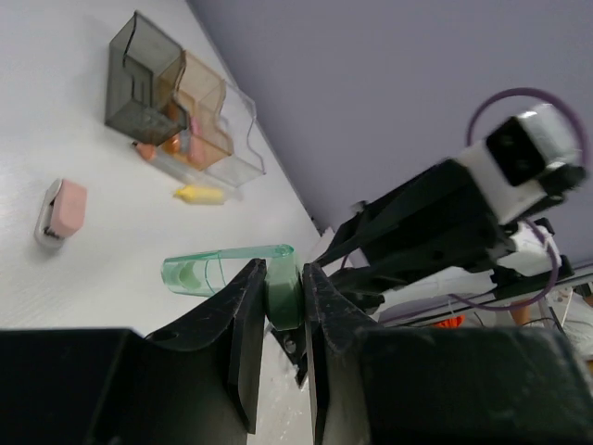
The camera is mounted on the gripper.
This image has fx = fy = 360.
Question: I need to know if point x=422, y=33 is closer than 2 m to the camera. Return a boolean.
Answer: True

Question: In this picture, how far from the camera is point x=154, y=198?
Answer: 0.465 m.

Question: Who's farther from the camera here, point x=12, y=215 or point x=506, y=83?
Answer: Point x=506, y=83.

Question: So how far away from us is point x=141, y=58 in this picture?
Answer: 0.525 m.

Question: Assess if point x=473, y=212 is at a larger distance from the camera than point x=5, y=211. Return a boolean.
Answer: False

